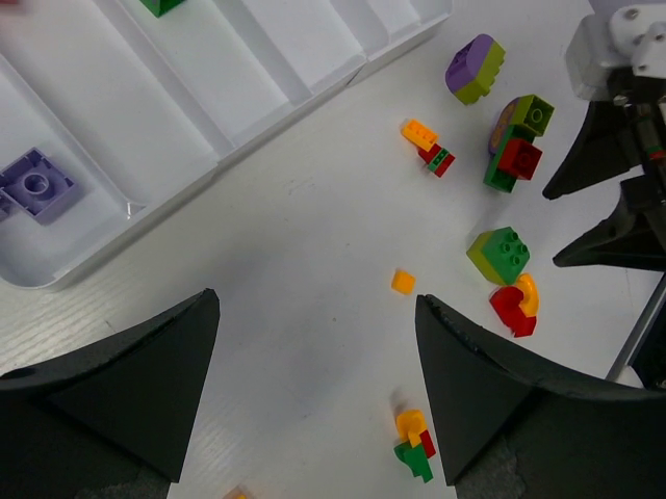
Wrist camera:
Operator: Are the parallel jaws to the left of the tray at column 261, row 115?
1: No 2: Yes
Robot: 1: No
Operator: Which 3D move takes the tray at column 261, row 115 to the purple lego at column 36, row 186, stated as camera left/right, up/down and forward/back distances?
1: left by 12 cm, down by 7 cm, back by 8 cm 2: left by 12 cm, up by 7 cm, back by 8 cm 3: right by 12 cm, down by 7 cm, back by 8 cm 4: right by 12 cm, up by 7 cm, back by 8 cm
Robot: 1: left by 12 cm, down by 7 cm, back by 8 cm
